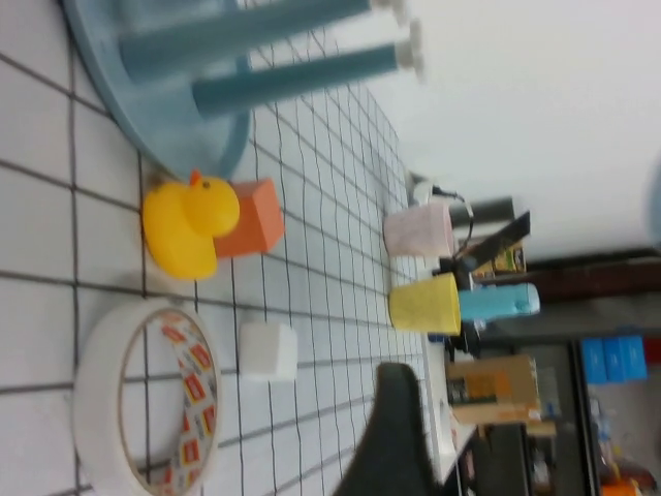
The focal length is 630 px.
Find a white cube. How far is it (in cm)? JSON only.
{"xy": [270, 350], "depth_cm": 39.3}
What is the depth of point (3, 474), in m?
0.22
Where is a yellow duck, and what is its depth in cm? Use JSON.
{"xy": [187, 221], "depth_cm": 31.4}
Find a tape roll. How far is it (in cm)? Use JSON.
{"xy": [146, 397], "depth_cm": 29.9}
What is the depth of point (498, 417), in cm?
130.3
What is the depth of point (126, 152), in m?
0.31
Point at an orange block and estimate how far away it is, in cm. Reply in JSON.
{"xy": [253, 216], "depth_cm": 36.4}
